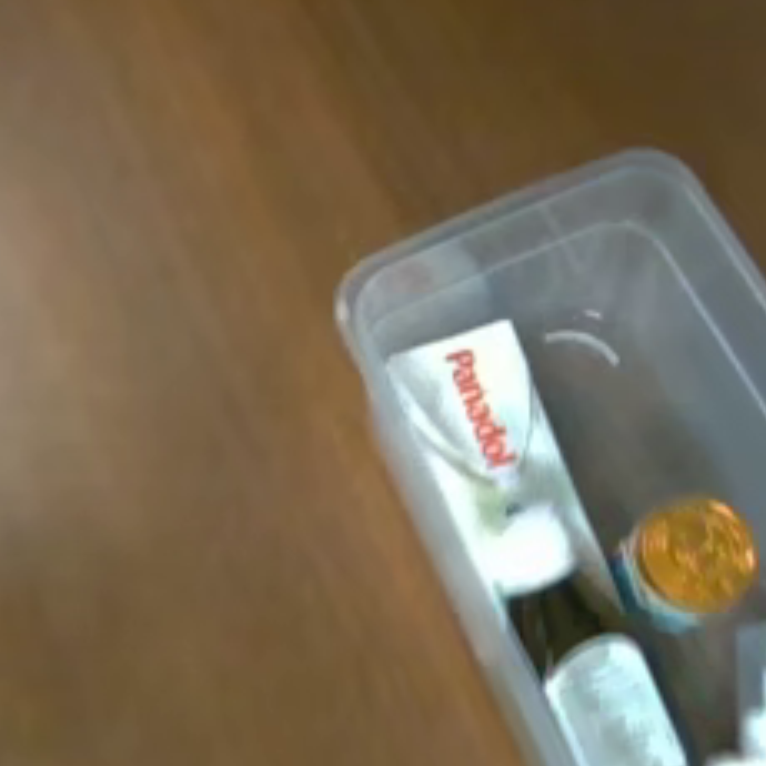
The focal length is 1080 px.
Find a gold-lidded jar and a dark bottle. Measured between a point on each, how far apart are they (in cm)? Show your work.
Gold-lidded jar: pixel (691, 561), depth ~ 37.8 cm
Dark bottle: pixel (587, 661), depth ~ 36.6 cm
Gap across the image ~ 5.2 cm
Depth gap = 37.8 - 36.6 = 1.2 cm
Distance = sqrt(gap across the image**2 + depth gap**2) = sqrt(5.2**2 + 1.2**2) = 5.3 cm
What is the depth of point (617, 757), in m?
0.369
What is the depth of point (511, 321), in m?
0.437
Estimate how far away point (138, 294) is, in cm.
48.4
